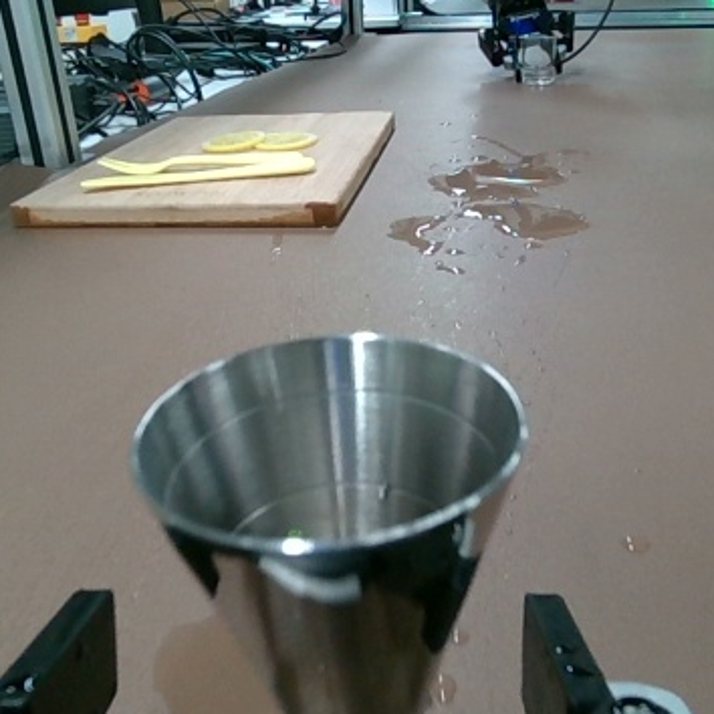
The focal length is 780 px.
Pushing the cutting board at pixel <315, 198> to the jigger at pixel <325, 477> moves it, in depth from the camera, closer
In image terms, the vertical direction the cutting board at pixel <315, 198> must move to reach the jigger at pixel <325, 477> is down.
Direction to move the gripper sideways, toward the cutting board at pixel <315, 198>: left.
